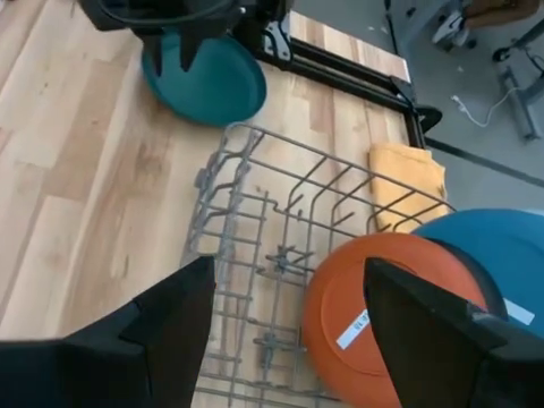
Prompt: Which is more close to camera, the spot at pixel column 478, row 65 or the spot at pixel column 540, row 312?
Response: The spot at pixel column 540, row 312

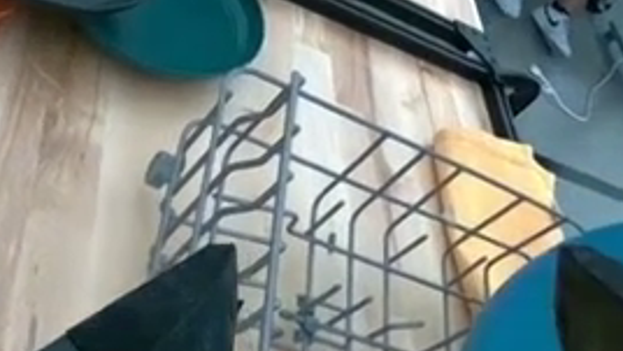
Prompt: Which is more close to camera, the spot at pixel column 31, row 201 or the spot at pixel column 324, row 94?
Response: The spot at pixel column 31, row 201

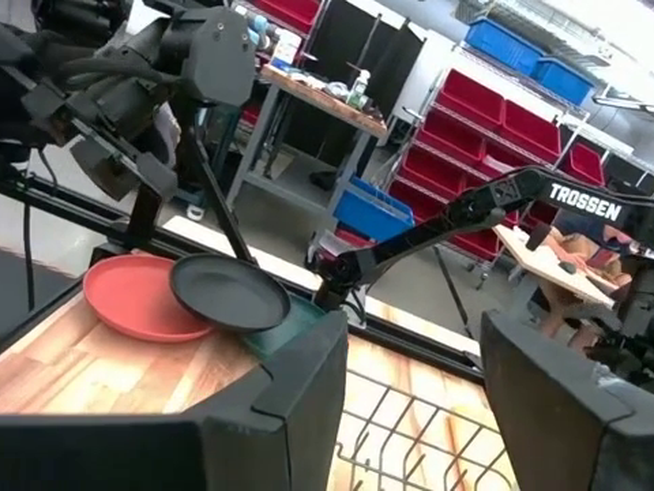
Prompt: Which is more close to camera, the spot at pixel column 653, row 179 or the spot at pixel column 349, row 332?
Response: The spot at pixel column 349, row 332

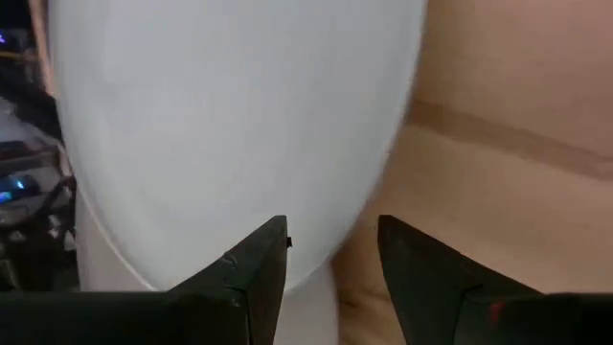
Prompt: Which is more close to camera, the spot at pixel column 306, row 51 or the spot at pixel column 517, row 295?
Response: The spot at pixel column 517, row 295

